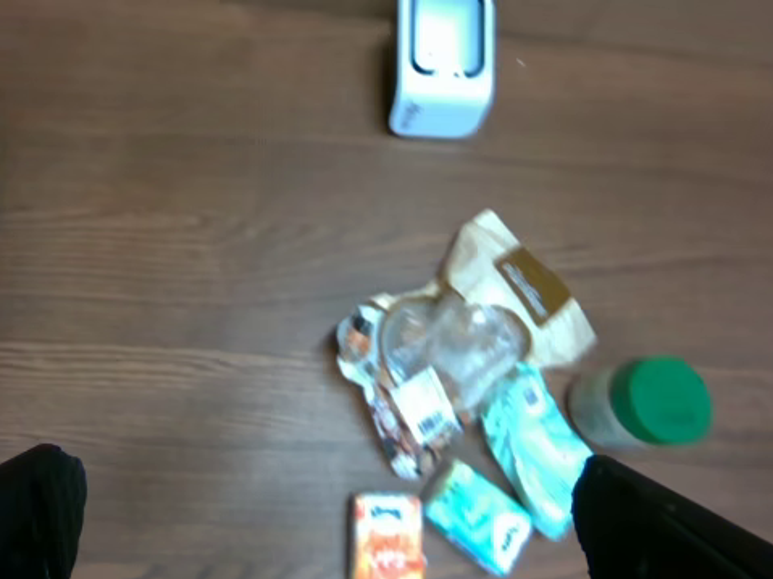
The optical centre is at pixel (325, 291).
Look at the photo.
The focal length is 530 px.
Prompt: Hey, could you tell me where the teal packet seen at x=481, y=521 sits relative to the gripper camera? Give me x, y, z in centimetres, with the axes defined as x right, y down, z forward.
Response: [11.9, 17.5, 39.6]

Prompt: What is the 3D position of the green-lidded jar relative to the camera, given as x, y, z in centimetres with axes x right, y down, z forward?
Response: [23.0, 8.3, 38.0]

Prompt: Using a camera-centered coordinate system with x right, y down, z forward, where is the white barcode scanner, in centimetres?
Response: [11.2, -24.3, 47.9]

